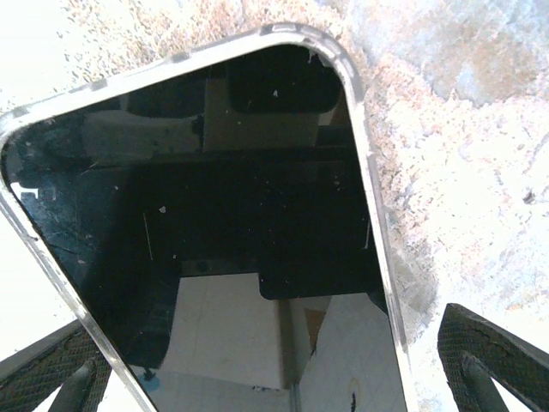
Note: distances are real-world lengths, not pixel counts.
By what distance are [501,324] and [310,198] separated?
7.7 centimetres

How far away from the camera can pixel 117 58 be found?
0.066 m

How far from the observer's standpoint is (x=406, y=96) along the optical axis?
71mm

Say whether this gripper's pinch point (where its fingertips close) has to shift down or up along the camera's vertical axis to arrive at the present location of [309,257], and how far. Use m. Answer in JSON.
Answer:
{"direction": "up", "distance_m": 0.021}

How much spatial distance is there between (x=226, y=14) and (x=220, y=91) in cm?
1.5

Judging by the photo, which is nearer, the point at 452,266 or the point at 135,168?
the point at 135,168

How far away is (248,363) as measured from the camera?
96 mm

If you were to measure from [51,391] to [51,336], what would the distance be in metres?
0.011

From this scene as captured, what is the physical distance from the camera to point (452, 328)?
88 mm

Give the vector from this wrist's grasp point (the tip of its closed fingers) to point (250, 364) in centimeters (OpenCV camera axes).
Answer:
(-0.8, 1.2, 0.1)

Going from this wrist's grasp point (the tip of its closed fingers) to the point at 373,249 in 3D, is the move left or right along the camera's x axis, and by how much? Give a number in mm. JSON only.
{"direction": "right", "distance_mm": 23}

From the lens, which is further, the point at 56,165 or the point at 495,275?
the point at 495,275

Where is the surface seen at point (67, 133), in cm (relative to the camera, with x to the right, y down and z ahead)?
(-4.2, -1.5, 6.7)

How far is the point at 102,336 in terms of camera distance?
0.285 ft

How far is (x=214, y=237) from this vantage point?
7.8cm

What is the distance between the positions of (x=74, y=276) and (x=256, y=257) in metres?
0.044

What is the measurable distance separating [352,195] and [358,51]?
30 millimetres

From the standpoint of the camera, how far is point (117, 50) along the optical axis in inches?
2.58

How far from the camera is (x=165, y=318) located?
86mm

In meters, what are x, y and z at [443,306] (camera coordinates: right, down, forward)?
(0.050, 0.029, 0.098)

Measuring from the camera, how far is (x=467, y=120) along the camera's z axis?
74 millimetres

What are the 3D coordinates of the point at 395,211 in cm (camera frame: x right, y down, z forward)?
(3.0, 0.1, 8.4)

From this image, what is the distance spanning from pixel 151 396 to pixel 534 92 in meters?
0.126

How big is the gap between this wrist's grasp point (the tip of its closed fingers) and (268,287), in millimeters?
17
